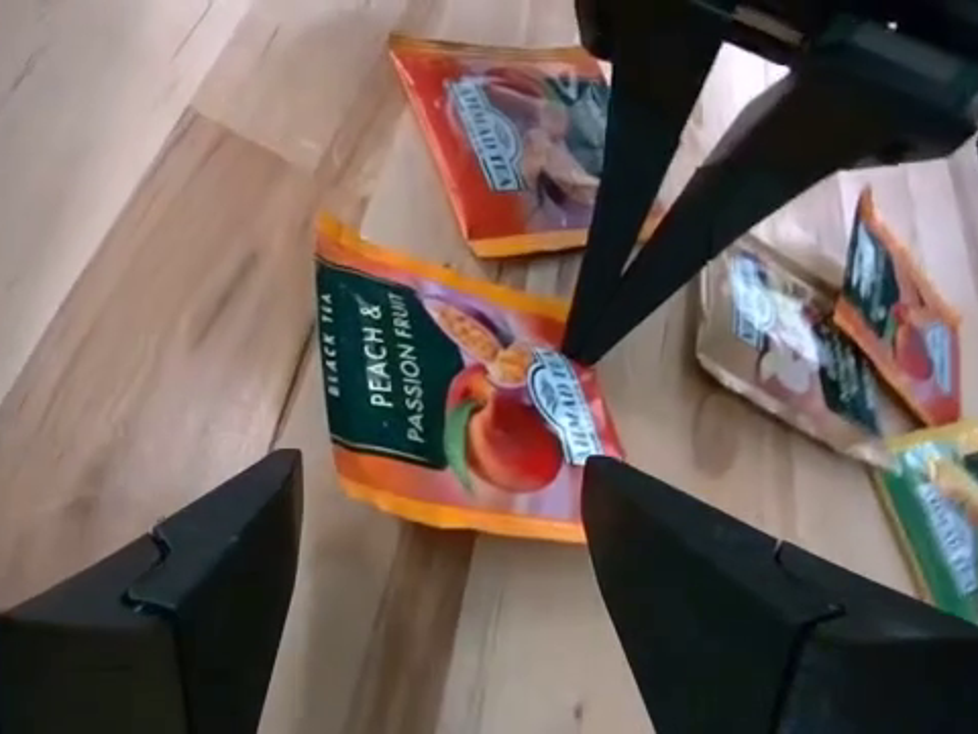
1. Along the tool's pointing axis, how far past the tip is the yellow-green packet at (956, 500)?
~8.4 cm
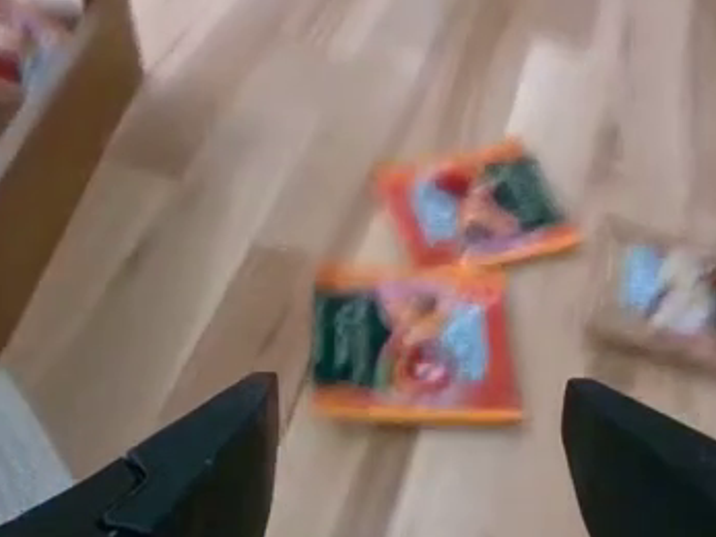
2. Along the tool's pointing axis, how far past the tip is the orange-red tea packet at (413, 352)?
~12.9 cm
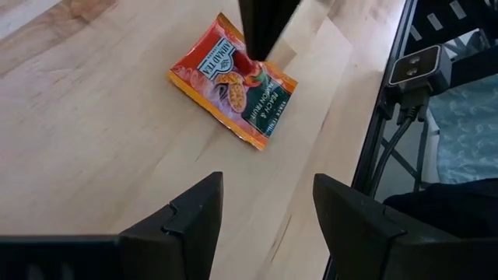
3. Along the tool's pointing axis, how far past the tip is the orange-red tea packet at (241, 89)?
~7.3 cm
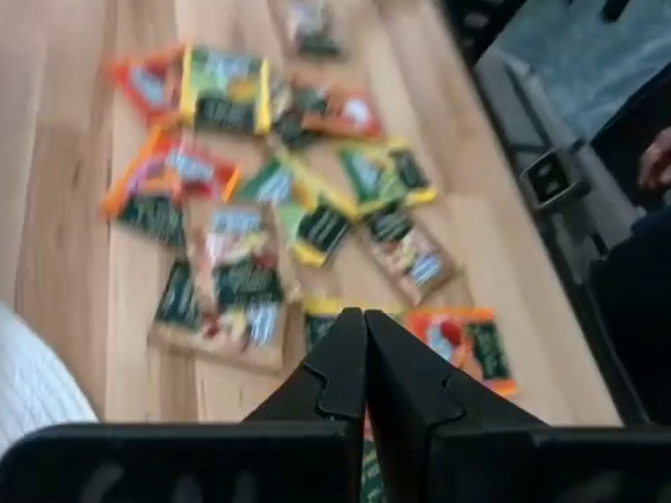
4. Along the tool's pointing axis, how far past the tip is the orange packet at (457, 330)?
~19.0 cm
